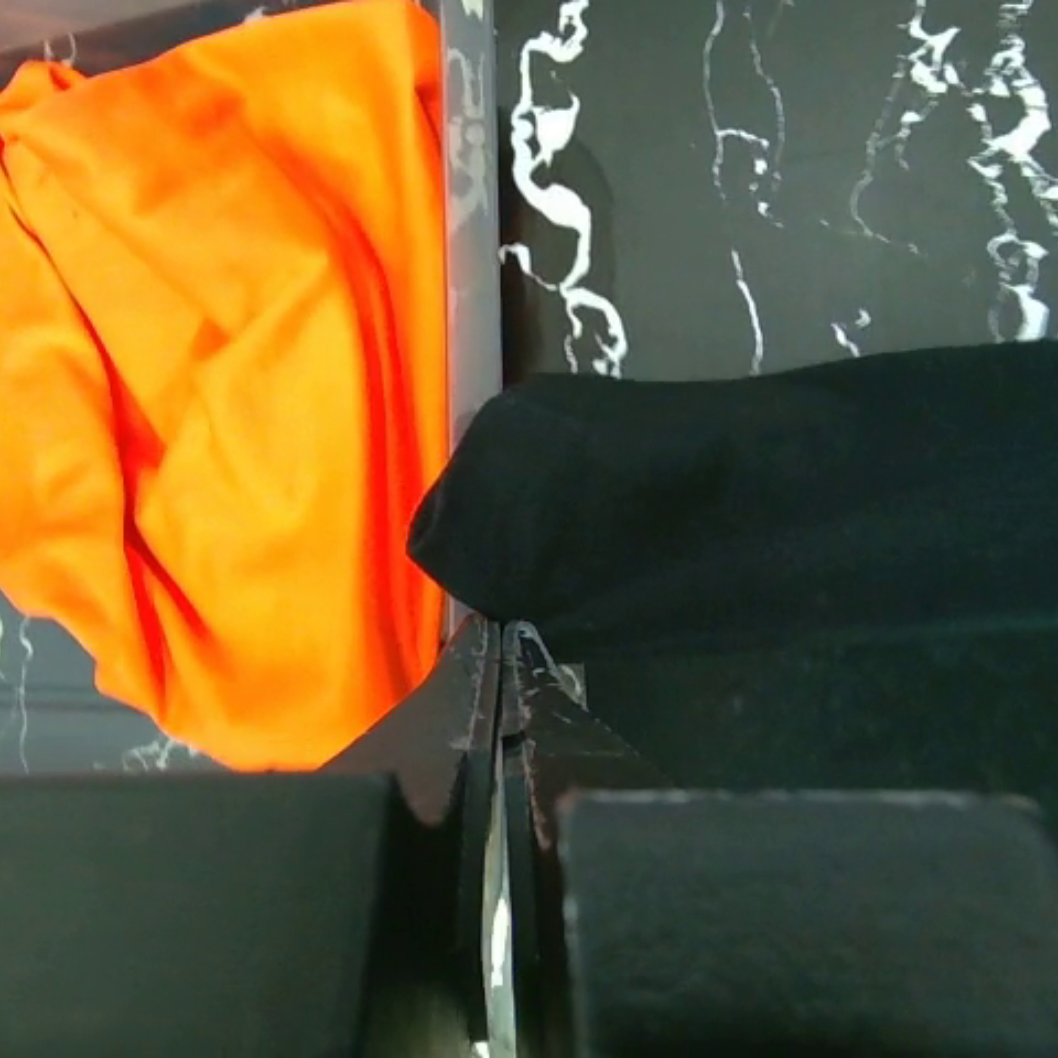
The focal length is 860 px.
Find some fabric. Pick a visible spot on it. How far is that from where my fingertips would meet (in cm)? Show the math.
Where the fingertips would meet: at (503, 648), depth: about 14.9 cm
Fabric: at (126, 307), depth: about 28.9 cm
Ahead = object depth - fingertip depth = 28.9 - 14.9 = 14.0 cm
Right of the fingertips: about -12.9 cm
Down from the fingertips: about -9.7 cm
Distance = sqrt(ahead^2 + right^2 + down^2) = sqrt(14.0^2 + (-12.9)^2 + (-9.7)^2) = 21.4 cm
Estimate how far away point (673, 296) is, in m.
0.271
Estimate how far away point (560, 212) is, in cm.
28.3
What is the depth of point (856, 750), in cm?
25.0
